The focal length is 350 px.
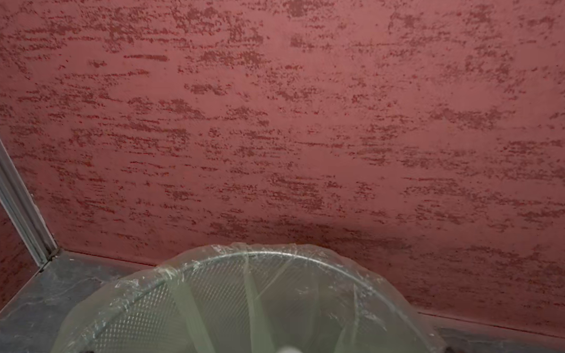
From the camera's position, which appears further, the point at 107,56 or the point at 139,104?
the point at 139,104

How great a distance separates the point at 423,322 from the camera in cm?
24.5

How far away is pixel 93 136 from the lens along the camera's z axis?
54.2 cm

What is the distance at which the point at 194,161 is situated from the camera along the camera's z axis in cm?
51.9

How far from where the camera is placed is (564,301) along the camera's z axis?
20.24 inches

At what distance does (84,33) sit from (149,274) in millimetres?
333

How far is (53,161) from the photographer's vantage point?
59.7 centimetres

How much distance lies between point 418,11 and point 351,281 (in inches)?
9.85

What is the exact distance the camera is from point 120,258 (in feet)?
2.321

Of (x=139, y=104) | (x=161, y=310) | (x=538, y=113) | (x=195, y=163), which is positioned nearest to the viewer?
(x=161, y=310)

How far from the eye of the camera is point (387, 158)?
1.465ft

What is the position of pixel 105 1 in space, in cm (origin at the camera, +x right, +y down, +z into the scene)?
(-21.5, -19.8, 41.3)

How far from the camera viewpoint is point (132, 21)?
419 millimetres

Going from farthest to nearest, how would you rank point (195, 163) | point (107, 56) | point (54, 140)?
point (54, 140), point (195, 163), point (107, 56)

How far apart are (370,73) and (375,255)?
0.876ft

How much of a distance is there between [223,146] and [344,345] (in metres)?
0.290

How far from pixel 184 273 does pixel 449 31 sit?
12.90 inches

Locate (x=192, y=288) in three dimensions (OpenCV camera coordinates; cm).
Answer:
(-7.7, 8.9, 29.8)

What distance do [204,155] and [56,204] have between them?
368 mm

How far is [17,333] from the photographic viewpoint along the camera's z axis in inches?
22.38

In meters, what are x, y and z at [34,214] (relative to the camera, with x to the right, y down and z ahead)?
(-0.499, 0.071, 0.684)

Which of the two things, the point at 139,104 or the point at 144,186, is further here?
the point at 144,186

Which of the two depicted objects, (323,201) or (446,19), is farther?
(323,201)
